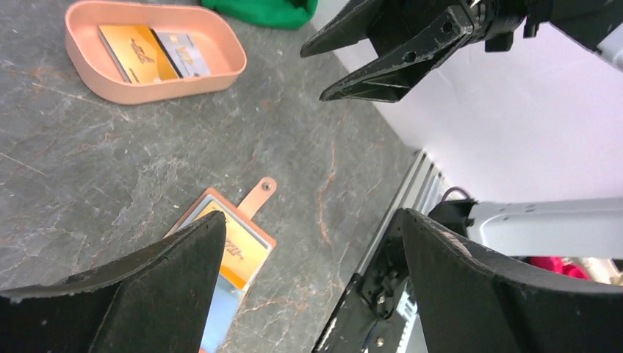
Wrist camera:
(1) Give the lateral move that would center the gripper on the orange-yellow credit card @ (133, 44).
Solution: 20.4 centimetres left.
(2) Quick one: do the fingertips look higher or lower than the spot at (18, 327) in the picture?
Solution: Higher.
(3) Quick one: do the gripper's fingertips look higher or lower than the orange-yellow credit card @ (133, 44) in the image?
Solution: Lower.
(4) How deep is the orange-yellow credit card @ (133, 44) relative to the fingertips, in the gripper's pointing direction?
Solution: 26.4 centimetres.
